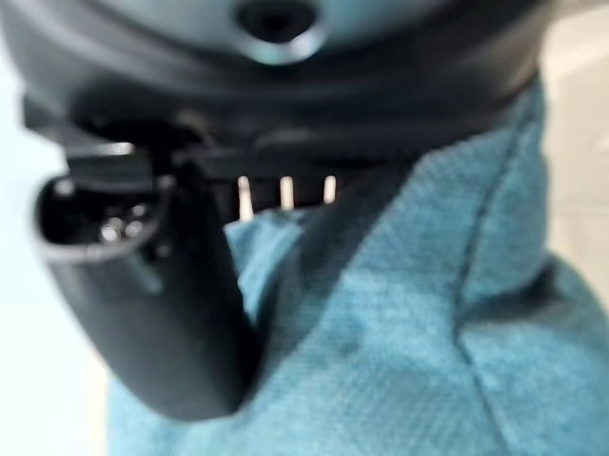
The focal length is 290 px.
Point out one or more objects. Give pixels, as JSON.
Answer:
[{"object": "teal-blue cushion", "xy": [400, 361]}]

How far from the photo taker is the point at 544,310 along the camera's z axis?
0.255 ft

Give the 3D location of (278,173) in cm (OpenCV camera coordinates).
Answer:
(-0.6, -1.6, 7.3)

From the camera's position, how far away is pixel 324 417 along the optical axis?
77 millimetres

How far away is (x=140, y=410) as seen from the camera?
11.4 cm

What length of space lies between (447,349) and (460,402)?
0.013 m

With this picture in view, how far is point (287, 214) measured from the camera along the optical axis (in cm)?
12.1

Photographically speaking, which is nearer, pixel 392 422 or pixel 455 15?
pixel 455 15

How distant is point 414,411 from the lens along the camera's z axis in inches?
2.83

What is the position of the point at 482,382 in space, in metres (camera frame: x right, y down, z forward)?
(0.045, 0.037, 0.072)

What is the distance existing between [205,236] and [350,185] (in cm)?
4.2

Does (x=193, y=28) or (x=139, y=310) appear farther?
(x=139, y=310)

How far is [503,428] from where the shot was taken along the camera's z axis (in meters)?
0.071

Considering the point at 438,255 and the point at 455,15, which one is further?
the point at 438,255

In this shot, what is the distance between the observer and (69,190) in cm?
6.2

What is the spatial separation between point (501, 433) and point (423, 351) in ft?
0.087

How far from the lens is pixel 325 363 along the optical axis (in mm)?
79
